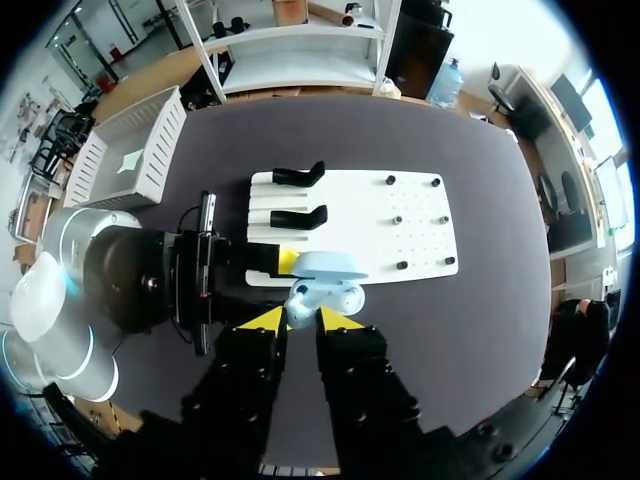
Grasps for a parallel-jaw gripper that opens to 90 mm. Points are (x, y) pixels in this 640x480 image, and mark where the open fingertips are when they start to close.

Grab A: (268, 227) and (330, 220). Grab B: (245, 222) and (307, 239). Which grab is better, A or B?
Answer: A

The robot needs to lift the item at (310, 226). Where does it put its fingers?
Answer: [[299, 206], [299, 239]]

